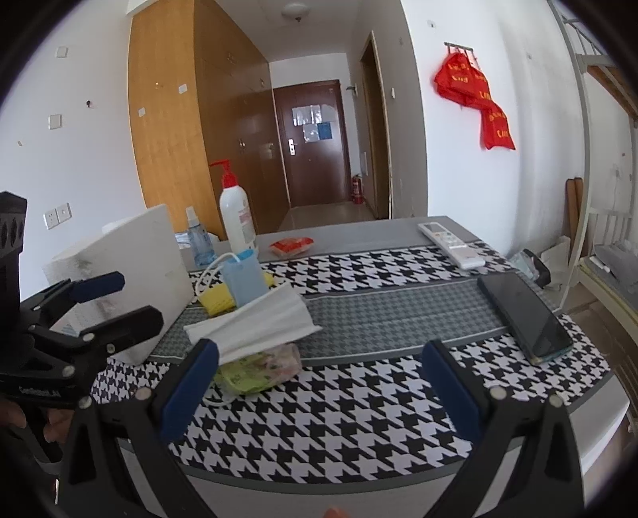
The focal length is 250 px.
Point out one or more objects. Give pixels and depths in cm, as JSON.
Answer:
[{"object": "white remote", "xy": [451, 243], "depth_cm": 37.4}, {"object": "dark phone", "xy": [524, 315], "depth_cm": 20.9}]

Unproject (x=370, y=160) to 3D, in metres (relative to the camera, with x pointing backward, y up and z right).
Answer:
(-2.692, 1.333, 0.610)

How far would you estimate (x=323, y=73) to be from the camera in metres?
2.844

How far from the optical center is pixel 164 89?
0.995 meters

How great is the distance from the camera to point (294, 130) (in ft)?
10.917

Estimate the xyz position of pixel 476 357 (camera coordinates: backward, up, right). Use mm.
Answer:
(-195, -85, 155)

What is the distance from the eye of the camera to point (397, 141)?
1565 mm

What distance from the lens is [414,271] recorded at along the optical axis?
35.1cm

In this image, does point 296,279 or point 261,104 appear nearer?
point 296,279

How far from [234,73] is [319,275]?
2.256m

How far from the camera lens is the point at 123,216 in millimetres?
1160

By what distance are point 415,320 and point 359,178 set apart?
3.645 meters

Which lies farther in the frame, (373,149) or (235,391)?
(373,149)

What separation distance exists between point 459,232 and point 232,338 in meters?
0.480

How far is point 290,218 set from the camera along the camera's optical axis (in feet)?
11.278

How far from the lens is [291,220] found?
3343 mm

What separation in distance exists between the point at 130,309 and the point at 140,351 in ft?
0.181

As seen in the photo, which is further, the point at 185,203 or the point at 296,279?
the point at 185,203
